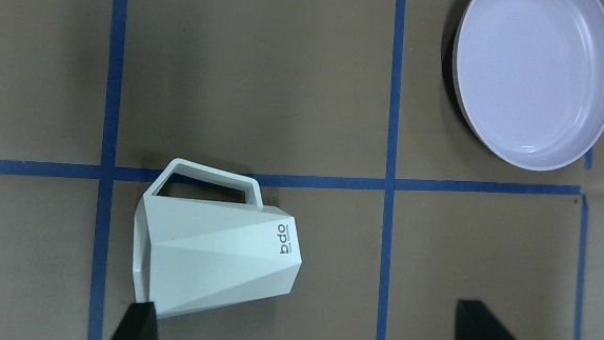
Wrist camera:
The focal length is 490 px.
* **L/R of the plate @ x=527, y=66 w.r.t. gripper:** right
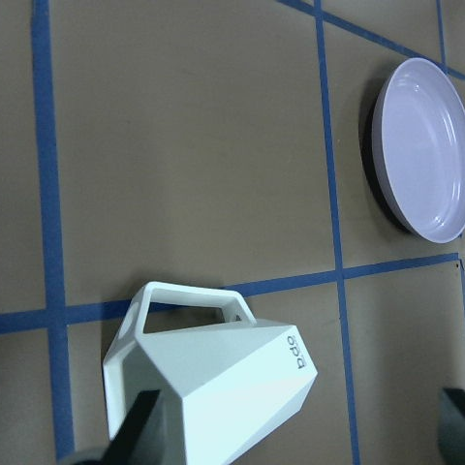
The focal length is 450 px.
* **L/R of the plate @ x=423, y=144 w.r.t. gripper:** right
